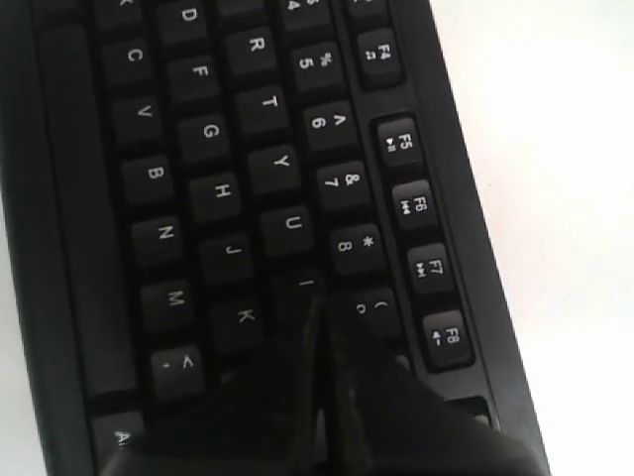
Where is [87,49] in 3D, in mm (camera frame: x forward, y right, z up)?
(153, -71, 53)

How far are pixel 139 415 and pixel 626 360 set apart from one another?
0.505ft

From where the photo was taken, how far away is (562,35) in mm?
169

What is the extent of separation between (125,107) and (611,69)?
0.529 ft

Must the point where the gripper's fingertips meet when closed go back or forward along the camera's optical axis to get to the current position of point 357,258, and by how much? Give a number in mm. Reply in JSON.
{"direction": "forward", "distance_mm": 21}

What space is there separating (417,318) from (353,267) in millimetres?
23

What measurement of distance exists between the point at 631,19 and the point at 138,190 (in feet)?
0.573

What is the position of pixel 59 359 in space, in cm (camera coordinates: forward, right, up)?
(14.4, -7.5, -4.1)

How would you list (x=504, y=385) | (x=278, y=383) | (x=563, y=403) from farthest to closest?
1. (x=563, y=403)
2. (x=504, y=385)
3. (x=278, y=383)

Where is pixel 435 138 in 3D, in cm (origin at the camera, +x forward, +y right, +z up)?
(14.7, 3.6, 2.4)

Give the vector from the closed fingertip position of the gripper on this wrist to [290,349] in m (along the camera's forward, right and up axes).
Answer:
(-0.033, -0.006, 0.010)

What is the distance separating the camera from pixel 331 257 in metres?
0.142

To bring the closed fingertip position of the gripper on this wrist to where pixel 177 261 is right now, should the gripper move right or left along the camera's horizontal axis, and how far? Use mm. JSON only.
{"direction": "left", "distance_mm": 42}

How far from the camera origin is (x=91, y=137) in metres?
0.150

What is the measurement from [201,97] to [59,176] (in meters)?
0.049

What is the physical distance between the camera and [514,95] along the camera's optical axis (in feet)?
0.551

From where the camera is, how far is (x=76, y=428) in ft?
0.463

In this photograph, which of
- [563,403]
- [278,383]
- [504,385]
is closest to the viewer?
[278,383]

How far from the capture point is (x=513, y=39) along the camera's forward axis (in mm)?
169

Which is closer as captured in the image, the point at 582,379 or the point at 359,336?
the point at 359,336

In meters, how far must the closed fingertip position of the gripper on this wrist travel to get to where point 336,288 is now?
0.025

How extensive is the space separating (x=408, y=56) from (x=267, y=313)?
88mm

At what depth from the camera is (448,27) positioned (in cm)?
16.9

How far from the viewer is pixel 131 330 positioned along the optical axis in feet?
0.466

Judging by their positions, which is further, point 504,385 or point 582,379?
point 582,379

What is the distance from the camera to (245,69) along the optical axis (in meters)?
0.150
